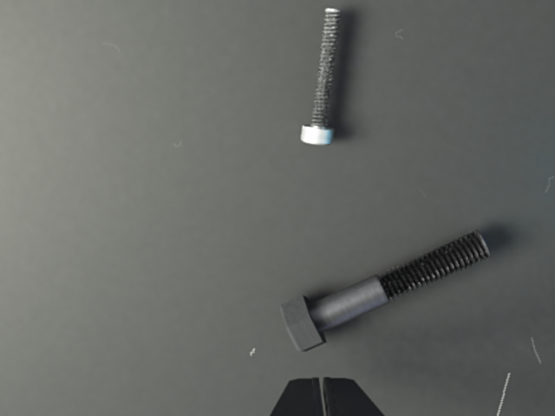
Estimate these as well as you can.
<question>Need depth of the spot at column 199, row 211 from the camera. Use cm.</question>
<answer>15.6 cm.</answer>
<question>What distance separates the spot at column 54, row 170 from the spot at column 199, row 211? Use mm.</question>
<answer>37 mm.</answer>
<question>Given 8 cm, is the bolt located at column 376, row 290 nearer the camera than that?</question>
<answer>No.</answer>
